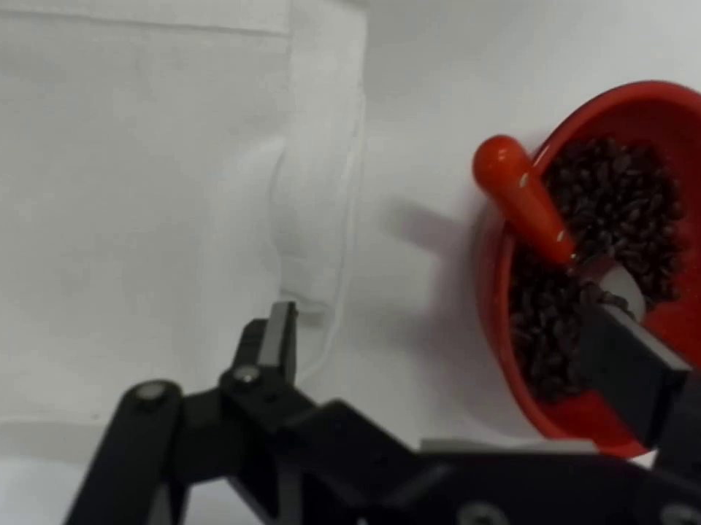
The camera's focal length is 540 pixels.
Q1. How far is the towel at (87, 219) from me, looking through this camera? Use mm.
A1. Around 189 millimeters.

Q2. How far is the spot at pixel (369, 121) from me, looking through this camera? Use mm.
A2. Around 227 millimeters.

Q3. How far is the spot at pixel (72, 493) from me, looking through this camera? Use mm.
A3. Around 199 millimeters.

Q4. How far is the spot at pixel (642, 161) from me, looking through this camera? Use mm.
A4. Around 289 millimeters.

